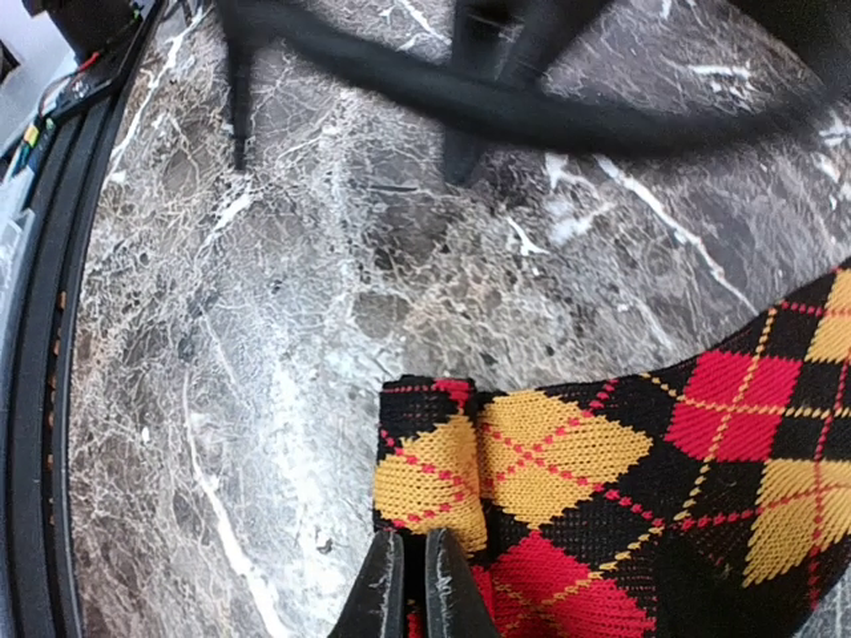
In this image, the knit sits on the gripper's right.
